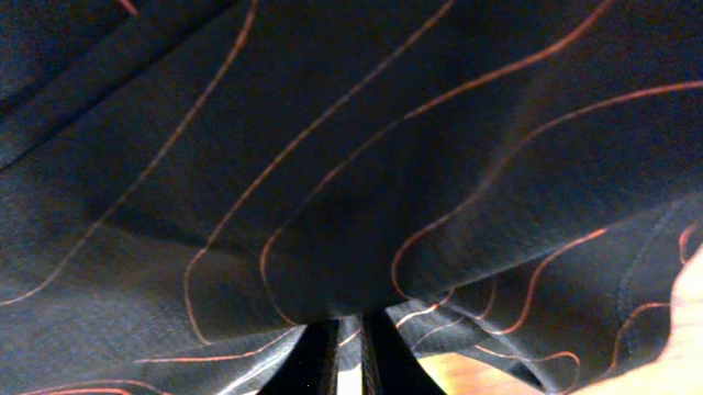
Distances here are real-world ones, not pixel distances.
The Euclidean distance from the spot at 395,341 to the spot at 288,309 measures 35 mm.
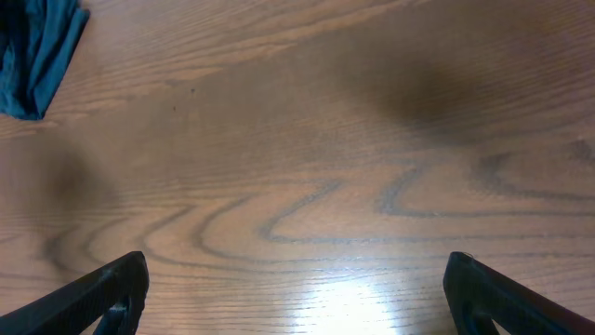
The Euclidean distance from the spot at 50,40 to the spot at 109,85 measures 160 mm.
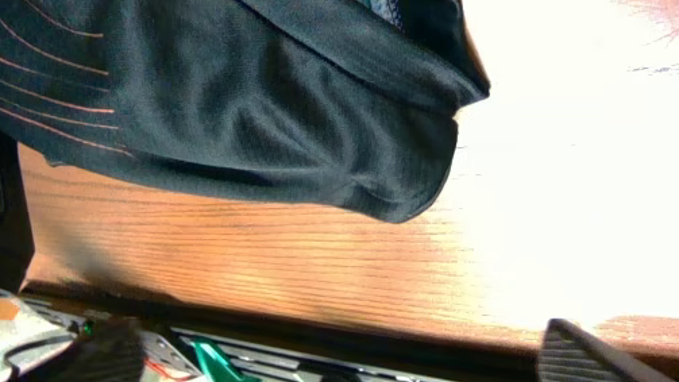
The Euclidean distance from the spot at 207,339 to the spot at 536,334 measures 237 mm.
